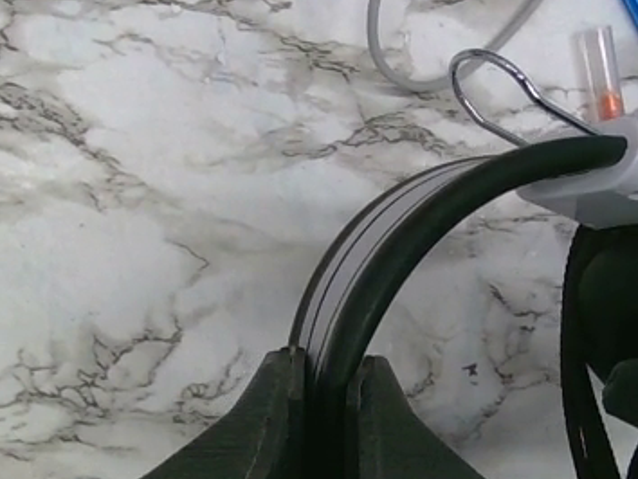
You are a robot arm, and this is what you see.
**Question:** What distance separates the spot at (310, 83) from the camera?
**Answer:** 278 mm.

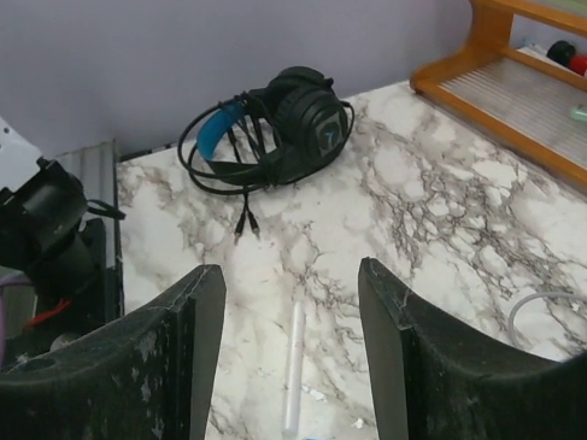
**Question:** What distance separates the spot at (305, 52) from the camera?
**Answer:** 741 mm.

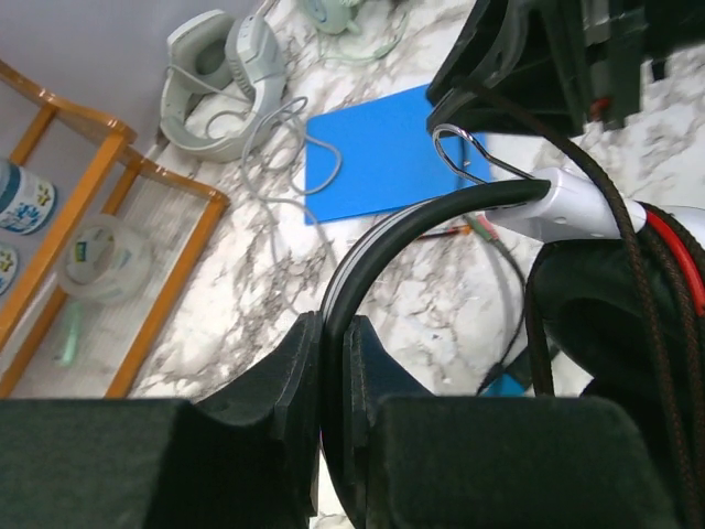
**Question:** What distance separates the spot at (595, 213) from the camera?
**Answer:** 138 mm.

